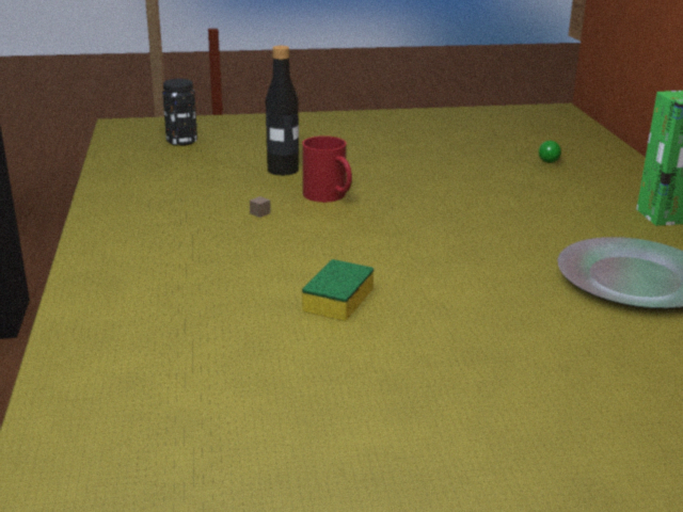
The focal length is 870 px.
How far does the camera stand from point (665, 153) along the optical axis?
1.391m

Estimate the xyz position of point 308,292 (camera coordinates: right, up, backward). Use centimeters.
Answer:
(-4.3, -4.9, -115.0)

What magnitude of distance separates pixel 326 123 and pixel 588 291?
2.859 feet

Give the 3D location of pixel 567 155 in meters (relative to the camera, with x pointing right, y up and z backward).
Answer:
(0.450, 0.201, -1.741)

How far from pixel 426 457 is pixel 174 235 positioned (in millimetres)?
641

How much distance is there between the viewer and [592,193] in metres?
1.559

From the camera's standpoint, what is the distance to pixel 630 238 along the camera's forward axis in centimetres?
135.6

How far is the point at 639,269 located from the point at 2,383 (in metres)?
1.781

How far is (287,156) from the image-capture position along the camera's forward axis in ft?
5.265

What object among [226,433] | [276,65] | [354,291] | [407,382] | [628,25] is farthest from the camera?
[628,25]

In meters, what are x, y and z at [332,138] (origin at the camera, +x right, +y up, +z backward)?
(-0.016, 0.207, -1.529)

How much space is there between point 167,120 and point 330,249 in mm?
580

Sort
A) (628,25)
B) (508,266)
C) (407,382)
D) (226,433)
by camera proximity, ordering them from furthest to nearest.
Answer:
1. (628,25)
2. (508,266)
3. (407,382)
4. (226,433)

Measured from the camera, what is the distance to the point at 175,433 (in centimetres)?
93.2

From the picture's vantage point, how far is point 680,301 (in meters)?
1.181

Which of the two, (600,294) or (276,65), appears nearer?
(600,294)

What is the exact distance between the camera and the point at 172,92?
170.9 cm

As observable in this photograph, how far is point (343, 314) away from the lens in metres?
1.142

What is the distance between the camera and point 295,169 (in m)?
1.626

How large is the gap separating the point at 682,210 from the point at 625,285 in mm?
272

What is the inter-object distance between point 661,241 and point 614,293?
23.4 cm

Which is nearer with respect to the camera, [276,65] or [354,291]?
[354,291]
